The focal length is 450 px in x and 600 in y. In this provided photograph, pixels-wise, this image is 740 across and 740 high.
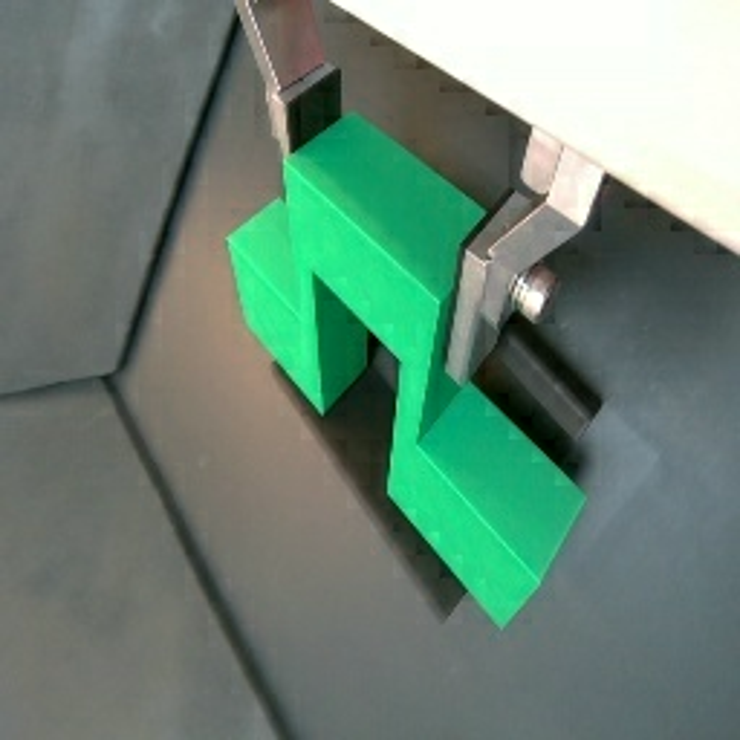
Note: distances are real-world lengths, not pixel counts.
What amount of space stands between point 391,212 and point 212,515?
236 mm

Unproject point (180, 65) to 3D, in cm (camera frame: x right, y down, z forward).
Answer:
(-11.4, -14.4, 28.2)

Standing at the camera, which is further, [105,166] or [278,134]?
[105,166]

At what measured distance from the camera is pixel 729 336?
0.523ft

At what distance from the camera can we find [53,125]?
0.289m

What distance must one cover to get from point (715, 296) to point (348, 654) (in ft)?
0.705

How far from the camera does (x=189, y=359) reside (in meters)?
0.318

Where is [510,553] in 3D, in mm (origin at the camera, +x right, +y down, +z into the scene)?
(48, 45, 145)

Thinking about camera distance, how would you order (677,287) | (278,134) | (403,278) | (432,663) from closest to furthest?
1. (403,278)
2. (278,134)
3. (677,287)
4. (432,663)

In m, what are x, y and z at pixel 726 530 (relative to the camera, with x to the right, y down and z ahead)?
(0.132, 0.044, 0.161)

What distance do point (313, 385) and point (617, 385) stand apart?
127 millimetres

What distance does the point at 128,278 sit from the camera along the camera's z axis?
32.7cm

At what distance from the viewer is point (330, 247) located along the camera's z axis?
0.478ft

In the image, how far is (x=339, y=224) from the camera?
0.448 ft

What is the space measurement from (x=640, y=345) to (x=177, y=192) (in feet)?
0.962

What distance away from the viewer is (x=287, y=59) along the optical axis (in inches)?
5.33

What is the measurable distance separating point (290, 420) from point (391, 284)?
0.504 ft

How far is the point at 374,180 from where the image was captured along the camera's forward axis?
140mm

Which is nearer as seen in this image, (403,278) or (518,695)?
(403,278)

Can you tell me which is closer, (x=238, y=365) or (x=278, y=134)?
(x=278, y=134)

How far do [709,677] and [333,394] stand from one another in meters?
0.167

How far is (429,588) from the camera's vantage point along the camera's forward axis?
0.183 metres

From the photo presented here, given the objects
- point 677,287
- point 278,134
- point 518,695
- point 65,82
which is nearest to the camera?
point 278,134
